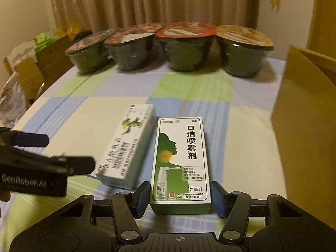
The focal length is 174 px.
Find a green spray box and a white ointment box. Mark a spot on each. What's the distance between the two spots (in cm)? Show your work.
Green spray box: pixel (182, 159), depth ≈ 15.6 cm
White ointment box: pixel (128, 142), depth ≈ 20.0 cm
Gap in the image plane ≈ 6.5 cm
Depth gap = 20.0 − 15.6 = 4.4 cm
Distance = √(gap in the image plane² + depth gap²) = √(6.5² + 4.4²) = 7.8 cm
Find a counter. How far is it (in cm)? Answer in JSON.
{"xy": [76, 115], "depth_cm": 29.0}
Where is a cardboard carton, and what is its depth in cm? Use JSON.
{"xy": [319, 145], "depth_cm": 11.0}
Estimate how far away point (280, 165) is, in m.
0.20
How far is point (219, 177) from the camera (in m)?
0.19
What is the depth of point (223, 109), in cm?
27.3
